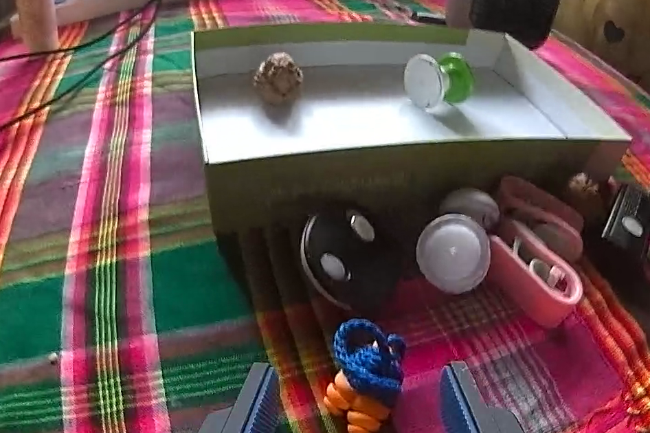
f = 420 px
Operator: In pixel coordinates with the origin at the top-left and y increasing downward, which has the smaller y value: the black round remote or the brown woven ball?
[A] the black round remote
[B] the brown woven ball
Robot: B
Operator: A shout from the camera bounces off each object. Which of the green spool or the black round remote sends its echo back slower?
[A] the green spool
[B] the black round remote
Robot: A
Operator: Cropping slivers off the image's lower edge, which object is lost sooner, the black round remote or the brown woven ball?
[A] the black round remote
[B] the brown woven ball
Robot: A
Operator: With columns numbered from the left edge, is the column shift that would bring the white puck to the centre positive or negative?
[A] positive
[B] negative
Robot: B
Operator: If this image were rotated 180 degrees, on which side of the black round remote would the white puck be, left or right?
[A] left
[B] right
Robot: A
